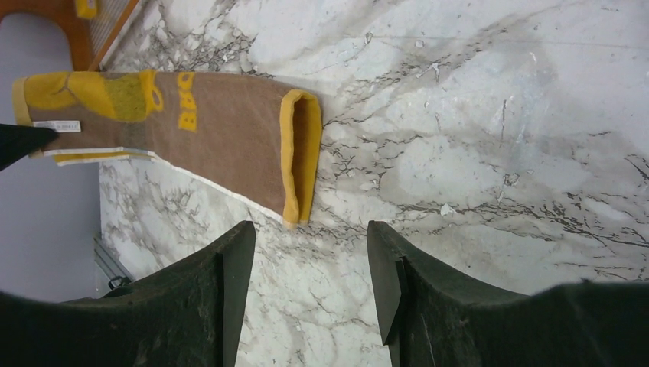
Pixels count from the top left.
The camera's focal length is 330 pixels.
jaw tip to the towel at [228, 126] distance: 22 centimeters
